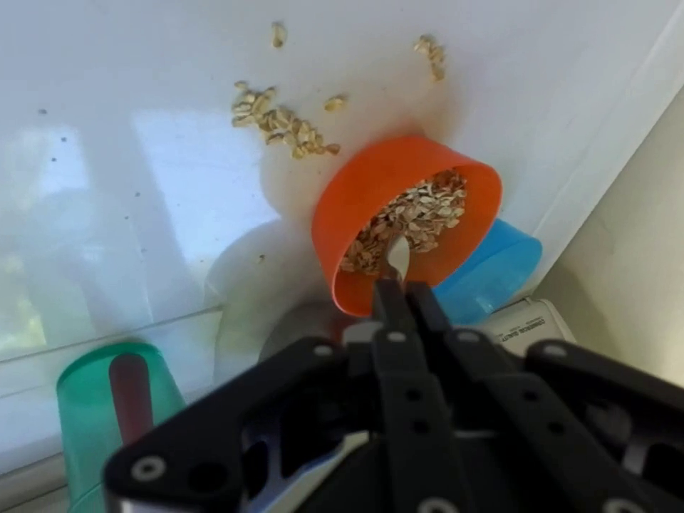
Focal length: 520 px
By my estimate, the oats seen at <425, 214> are 33.4 cm from the camera.
The distance from the camera to the orange bowl seen at <354, 189> is 28.1 cm.
Looking at the point at <83, 22> and the point at <212, 47>, the one further back is the point at <212, 47>.
Of the point at <419, 246> and the point at <33, 357>, the one sitting further away is the point at <419, 246>.
